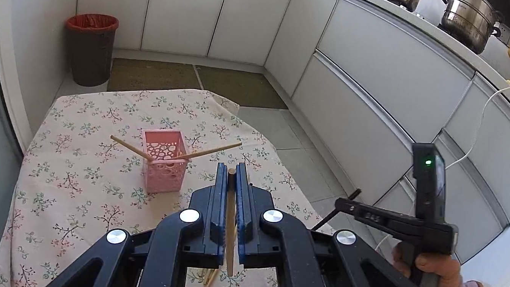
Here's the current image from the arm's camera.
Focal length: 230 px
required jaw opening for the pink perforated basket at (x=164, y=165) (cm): 7.4
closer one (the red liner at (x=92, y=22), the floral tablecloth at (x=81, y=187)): floral tablecloth
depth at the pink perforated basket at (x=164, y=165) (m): 0.362
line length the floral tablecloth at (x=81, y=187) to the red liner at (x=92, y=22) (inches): 36.8
